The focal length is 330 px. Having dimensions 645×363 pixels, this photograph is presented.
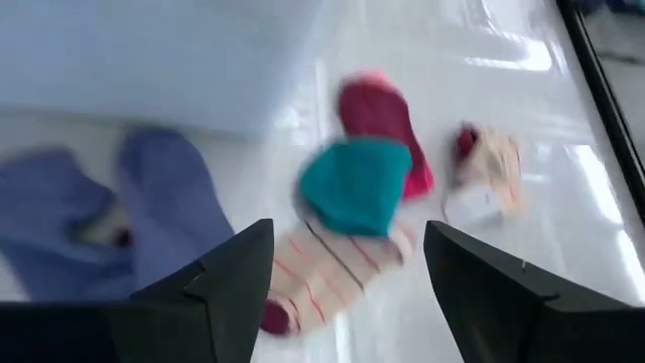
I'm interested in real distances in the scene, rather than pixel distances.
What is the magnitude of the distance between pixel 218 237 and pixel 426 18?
39.3cm

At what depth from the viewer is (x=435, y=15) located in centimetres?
45.0

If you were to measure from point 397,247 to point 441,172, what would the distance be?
0.118 metres

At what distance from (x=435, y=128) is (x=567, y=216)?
0.186 meters

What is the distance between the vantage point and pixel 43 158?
0.819 ft

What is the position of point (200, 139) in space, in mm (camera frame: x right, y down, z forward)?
(-110, -36, 295)

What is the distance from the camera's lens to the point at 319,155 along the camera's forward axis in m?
0.295

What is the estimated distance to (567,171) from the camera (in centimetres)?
40.3

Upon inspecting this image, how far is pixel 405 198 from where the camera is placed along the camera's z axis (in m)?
0.311

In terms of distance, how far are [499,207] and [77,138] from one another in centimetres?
38.1

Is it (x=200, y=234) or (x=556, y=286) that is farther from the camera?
(x=200, y=234)

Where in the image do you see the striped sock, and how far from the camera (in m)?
(339,264), 0.276 m

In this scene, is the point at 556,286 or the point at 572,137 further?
the point at 572,137

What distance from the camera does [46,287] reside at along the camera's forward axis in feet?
0.690

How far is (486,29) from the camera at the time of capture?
0.467 m

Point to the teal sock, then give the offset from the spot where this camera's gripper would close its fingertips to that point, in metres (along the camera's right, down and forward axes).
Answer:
(355, 187), offset (0.017, -0.013, 0.160)

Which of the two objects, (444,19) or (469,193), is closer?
(469,193)

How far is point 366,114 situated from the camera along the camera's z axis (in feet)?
1.113

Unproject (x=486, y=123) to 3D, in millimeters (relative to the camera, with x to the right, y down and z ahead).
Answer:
(201, -69, 398)
